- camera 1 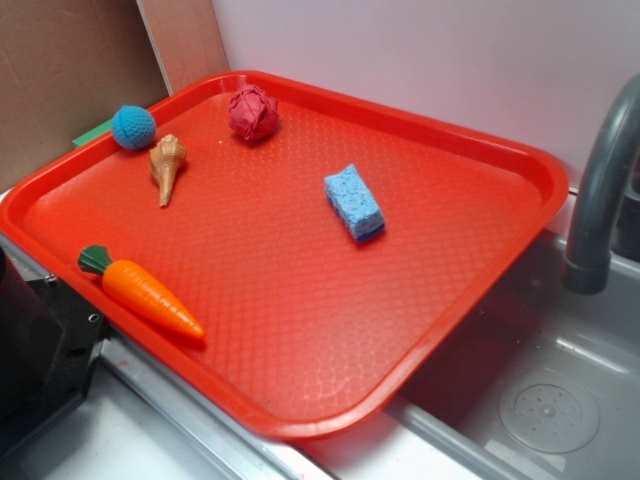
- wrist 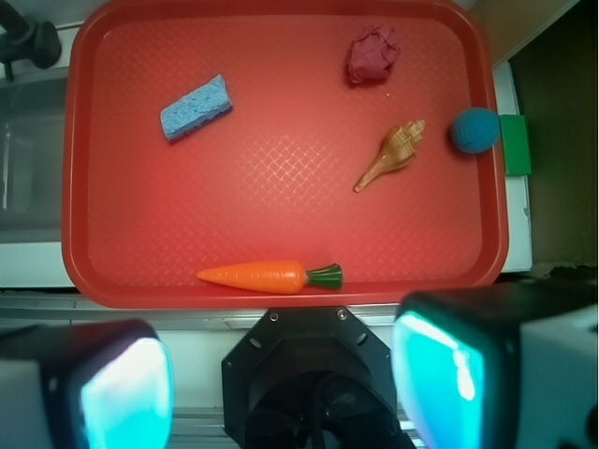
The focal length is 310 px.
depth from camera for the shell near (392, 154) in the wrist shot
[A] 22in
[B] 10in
B
